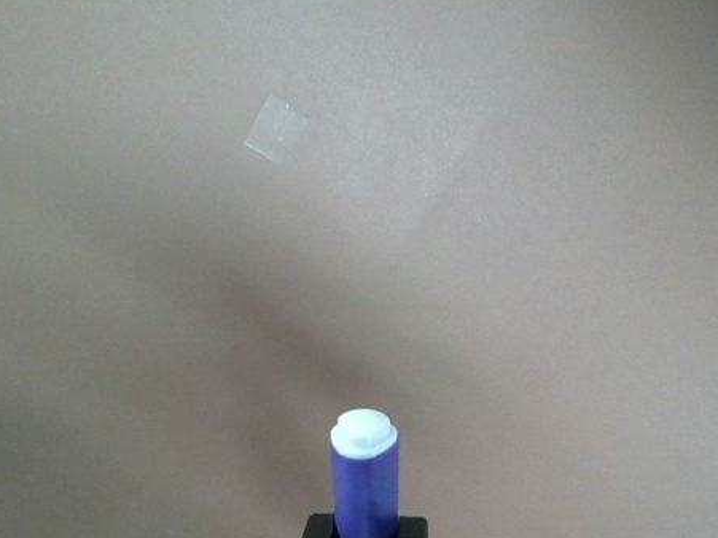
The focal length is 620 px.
Prompt: Please tell me the depth of the purple pen at 365,529 as seen from the camera. Round it.
Response: 0.14 m.

Prompt: What is the distance between the purple pen at 365,529 and the small pale fleck at 274,126, measured point to point? Round it.
Response: 0.25 m.

Prompt: From this vantage point, how far off is point 193,352? Round it.
Response: 0.37 m.

Prompt: How far off is the small pale fleck at 274,126 from whoever took this picture? Round it.
Response: 0.35 m.

Prompt: For the log: distance between point 529,93 and point 238,142? Round it.
Response: 0.16 m.

